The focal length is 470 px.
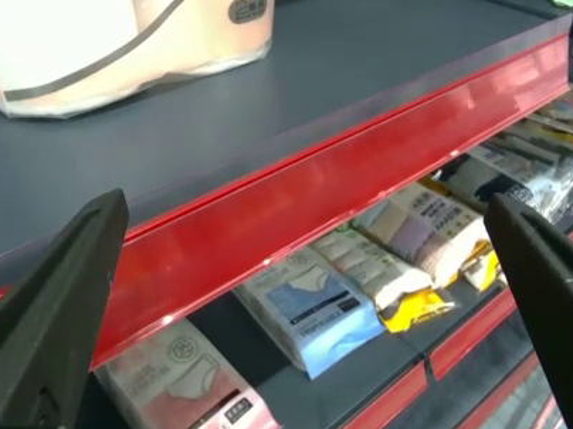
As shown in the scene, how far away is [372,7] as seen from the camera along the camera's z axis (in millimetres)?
338

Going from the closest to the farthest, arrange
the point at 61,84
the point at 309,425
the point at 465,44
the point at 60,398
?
the point at 60,398 < the point at 61,84 < the point at 465,44 < the point at 309,425

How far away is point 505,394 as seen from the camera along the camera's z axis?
37.79 inches

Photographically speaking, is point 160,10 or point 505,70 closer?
point 160,10

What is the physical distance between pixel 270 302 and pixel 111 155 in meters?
0.430

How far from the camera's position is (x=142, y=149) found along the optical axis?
200 millimetres

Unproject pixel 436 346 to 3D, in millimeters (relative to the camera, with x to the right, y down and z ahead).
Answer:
(198, 174, 615)

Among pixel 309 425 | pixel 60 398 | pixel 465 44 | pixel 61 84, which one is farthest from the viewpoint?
pixel 309 425

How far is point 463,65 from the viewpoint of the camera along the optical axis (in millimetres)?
262

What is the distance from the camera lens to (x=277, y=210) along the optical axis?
0.668 ft

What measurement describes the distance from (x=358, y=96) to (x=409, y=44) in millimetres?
79

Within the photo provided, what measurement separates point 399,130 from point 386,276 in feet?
1.383

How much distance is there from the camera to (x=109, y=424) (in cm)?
52.3

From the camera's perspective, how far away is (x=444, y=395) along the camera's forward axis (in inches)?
35.61

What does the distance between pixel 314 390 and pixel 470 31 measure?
1.391ft

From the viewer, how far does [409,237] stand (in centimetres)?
68.9

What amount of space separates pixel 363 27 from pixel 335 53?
47 millimetres

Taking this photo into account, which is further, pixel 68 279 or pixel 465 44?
pixel 465 44

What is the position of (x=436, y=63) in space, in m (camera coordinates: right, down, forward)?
(0.083, -0.085, 0.264)

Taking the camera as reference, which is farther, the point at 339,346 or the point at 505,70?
the point at 339,346

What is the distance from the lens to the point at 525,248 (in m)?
0.107

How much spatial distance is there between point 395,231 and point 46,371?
0.659m

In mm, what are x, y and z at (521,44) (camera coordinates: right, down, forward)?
(141, -102, 286)
